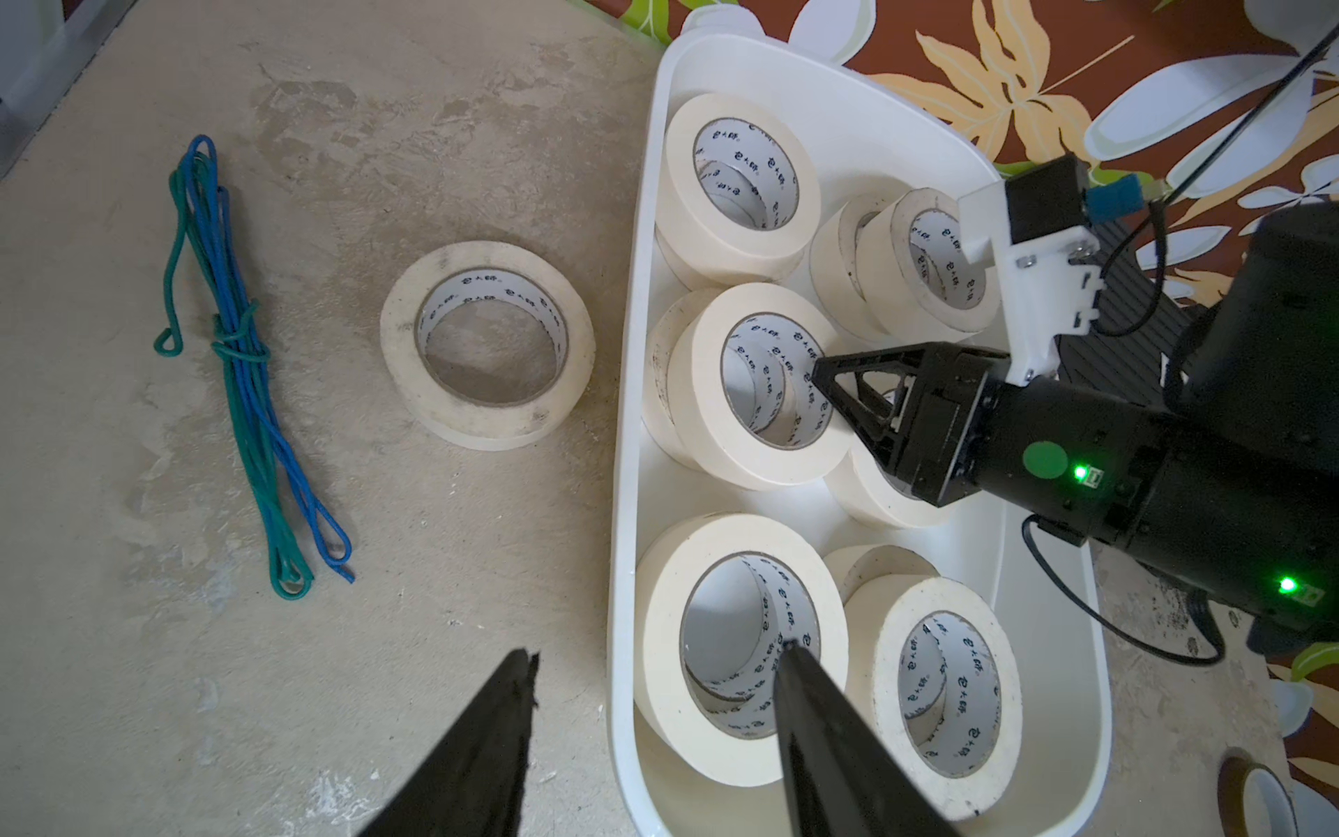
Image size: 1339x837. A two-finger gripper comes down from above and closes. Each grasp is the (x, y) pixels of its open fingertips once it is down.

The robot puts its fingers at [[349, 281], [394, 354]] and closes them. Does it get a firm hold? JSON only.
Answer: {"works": false, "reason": "finger_hits_object"}

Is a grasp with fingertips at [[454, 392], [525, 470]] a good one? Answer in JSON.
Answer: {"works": false, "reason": "finger_hits_object"}

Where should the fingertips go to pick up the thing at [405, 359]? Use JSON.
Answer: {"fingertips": [[368, 341], [450, 350]]}

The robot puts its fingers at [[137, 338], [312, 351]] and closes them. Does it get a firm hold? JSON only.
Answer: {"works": true}

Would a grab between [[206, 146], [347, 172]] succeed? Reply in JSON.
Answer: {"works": false, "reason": "slips"}

